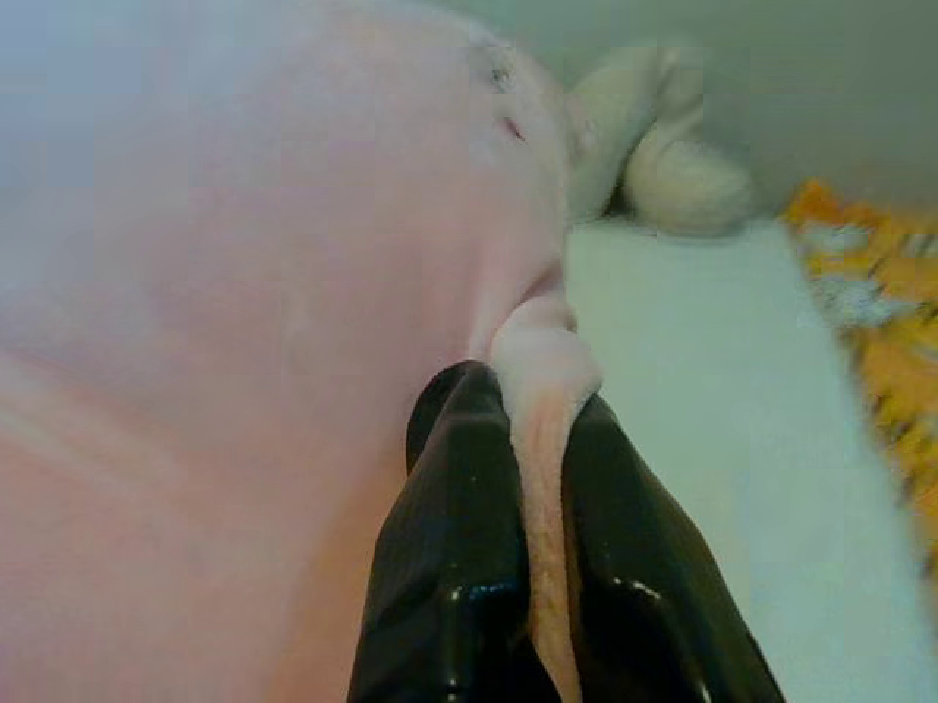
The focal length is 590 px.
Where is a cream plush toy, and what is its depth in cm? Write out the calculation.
Position in the image: (642, 103)
Opposite edges: (662, 231), (667, 45)
Size in pixels = sqrt((667 - 662)^2 + (231 - 45)^2) = 186 px
Physical size ≈ 29.2 cm
Distance from the camera = focal length * physical size / size in pixels = 590 * 29.2 / 186 = 92.6 cm
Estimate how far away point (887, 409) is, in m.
0.474
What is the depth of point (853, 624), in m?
0.297
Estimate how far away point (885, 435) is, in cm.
44.2
